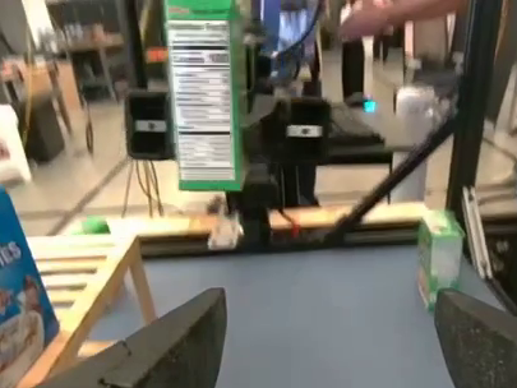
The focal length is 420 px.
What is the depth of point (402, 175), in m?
0.69
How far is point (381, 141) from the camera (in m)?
1.08
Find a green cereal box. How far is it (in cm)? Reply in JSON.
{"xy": [439, 229], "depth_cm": 53.5}
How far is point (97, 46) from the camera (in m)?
4.91
